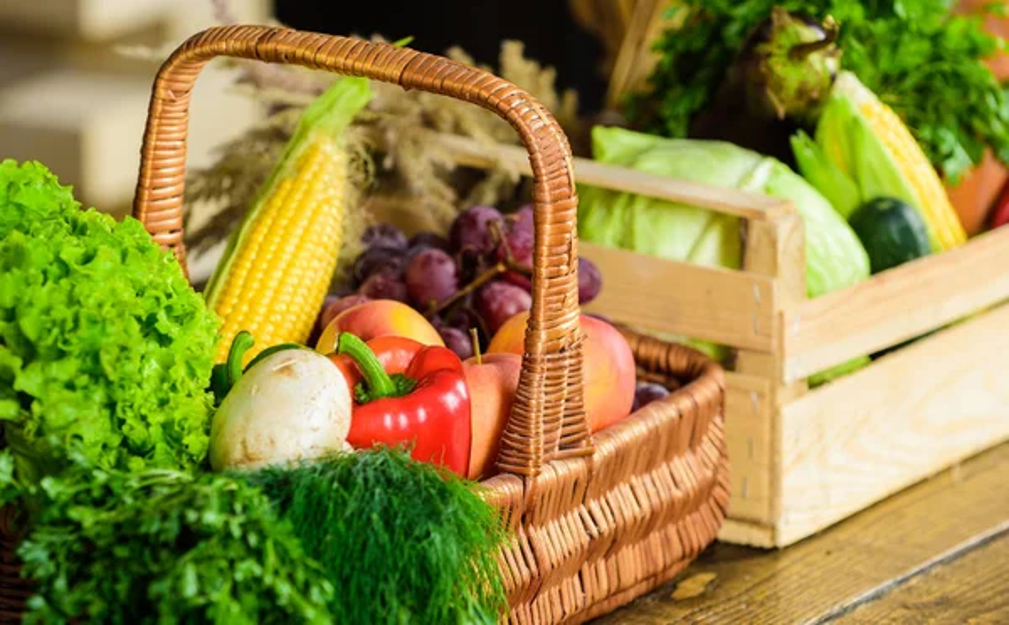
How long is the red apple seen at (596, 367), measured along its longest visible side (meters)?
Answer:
0.08 m
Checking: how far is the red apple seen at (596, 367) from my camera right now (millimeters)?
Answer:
1241 mm
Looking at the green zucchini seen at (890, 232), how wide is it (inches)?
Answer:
2 in
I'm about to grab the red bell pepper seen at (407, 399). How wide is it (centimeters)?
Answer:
9 cm
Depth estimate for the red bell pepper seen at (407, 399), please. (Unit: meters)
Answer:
1.16 m
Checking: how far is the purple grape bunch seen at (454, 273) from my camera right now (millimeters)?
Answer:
1372 mm
